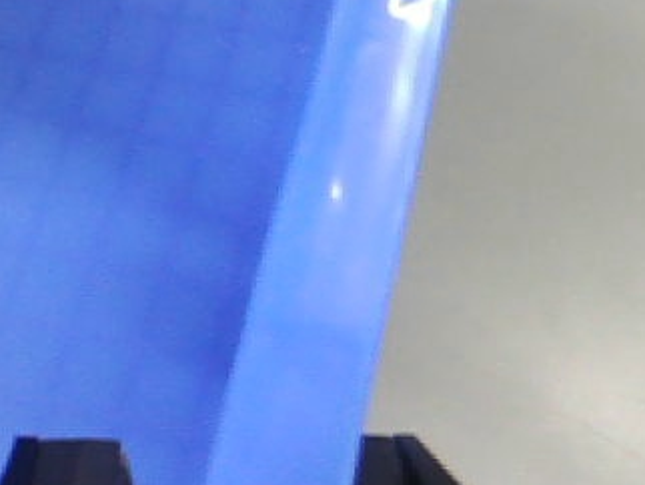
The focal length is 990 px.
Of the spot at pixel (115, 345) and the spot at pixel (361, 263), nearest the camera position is the spot at pixel (361, 263).
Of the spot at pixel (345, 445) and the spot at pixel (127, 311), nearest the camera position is the spot at pixel (345, 445).
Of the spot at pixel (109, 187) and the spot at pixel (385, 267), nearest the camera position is the spot at pixel (385, 267).
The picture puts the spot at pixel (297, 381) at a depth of 5.0 inches.
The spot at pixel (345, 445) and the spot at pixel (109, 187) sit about 7.5 inches from each other.
